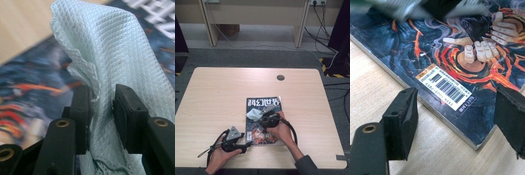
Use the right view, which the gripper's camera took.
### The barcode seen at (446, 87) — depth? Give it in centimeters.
11.6 cm.

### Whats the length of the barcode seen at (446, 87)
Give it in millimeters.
39 mm.

